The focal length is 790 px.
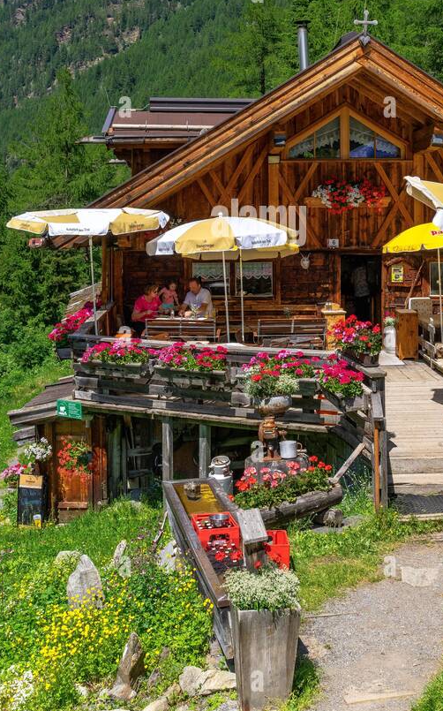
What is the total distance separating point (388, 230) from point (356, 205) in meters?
0.93

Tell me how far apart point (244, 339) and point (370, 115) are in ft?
18.8

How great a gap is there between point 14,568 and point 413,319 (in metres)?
9.52

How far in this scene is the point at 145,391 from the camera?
15.0 metres

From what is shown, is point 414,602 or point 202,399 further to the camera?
point 202,399

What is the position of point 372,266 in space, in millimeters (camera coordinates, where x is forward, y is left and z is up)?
(19439, -3757, 2216)

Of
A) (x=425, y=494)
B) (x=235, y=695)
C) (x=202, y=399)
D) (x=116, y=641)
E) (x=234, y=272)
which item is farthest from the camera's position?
(x=234, y=272)

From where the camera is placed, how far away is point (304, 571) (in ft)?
32.8

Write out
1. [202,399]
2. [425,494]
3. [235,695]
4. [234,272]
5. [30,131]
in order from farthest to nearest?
[30,131]
[234,272]
[202,399]
[425,494]
[235,695]

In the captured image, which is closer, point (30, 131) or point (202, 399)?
point (202, 399)

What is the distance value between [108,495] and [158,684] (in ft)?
32.2

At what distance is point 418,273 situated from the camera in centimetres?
1771

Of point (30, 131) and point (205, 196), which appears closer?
point (205, 196)

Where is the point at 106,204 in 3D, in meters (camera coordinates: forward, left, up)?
(15.59, 2.28, 2.99)

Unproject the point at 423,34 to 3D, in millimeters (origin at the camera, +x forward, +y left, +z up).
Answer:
(30340, -8089, 12872)

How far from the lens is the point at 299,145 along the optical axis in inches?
674

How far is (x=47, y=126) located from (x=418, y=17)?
734 inches

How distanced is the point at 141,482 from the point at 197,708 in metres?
10.7

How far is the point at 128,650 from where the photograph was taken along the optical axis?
28.9 ft

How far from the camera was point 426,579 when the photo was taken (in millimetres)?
9543

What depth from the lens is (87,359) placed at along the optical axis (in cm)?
1537

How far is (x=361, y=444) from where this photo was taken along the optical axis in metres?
11.8

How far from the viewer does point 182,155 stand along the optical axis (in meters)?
15.6
